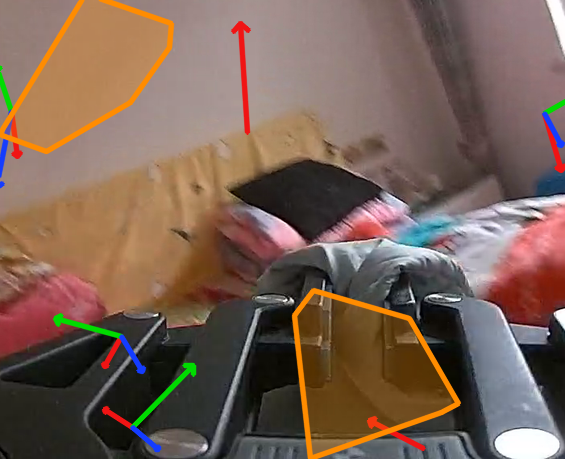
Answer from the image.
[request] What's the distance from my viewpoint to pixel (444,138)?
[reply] ~8.4 ft
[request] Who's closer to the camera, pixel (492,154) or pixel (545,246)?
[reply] Pixel (545,246)
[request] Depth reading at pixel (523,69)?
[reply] ~7.3 ft
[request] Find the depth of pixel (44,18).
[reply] ~6.0 ft
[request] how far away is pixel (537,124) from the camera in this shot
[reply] ~7.4 ft
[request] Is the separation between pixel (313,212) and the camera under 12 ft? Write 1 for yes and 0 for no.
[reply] 1
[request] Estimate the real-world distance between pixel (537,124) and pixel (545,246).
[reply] ~4.8 ft
